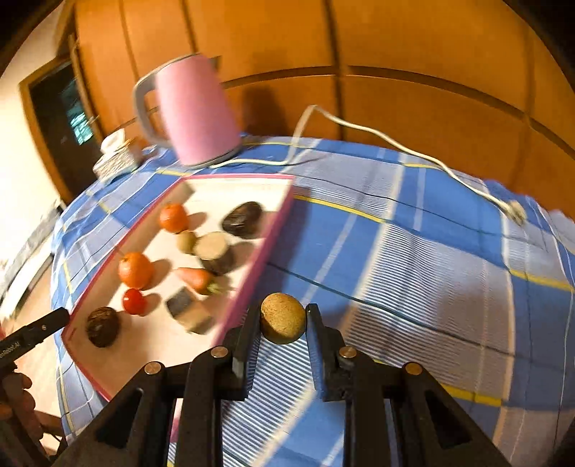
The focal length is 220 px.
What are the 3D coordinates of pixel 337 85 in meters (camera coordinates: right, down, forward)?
(0.107, -0.325, 0.337)

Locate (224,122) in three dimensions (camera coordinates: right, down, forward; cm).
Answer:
(-11.3, -24.6, 36.4)

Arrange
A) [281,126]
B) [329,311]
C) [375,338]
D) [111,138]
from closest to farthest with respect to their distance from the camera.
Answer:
[375,338] → [329,311] → [281,126] → [111,138]

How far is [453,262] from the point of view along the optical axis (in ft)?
0.596

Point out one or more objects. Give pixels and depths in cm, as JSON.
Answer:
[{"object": "round brown fruit", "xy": [282, 317], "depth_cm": 10.9}, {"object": "tray", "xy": [266, 244], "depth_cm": 20.3}]

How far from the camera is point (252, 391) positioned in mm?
133

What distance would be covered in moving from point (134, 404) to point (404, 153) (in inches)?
17.29

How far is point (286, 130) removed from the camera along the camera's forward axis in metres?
0.466

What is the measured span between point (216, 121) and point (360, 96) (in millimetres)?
280

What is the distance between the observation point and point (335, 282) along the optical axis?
192 millimetres

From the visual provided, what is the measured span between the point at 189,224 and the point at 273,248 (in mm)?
126

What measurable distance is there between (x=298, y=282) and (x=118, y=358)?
194 mm

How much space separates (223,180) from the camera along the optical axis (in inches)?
11.77

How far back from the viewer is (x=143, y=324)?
17.7 cm

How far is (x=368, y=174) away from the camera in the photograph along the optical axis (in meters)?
0.307

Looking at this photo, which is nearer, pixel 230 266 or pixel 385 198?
pixel 230 266

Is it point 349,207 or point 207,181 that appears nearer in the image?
point 349,207

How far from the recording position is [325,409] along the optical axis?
0.119 metres
